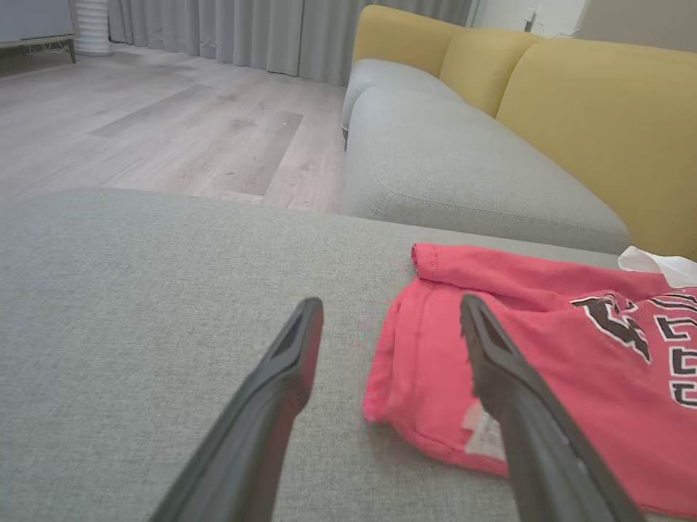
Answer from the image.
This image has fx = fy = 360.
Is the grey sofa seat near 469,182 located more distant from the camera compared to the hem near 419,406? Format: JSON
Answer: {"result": true}
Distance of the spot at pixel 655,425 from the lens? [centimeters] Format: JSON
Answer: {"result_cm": 20.2}
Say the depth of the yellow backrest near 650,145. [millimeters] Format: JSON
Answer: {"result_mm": 687}
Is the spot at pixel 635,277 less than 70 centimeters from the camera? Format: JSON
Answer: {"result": true}
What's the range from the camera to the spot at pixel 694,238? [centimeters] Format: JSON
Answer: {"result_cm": 57.7}
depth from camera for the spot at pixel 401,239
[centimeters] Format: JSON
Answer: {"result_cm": 38.0}
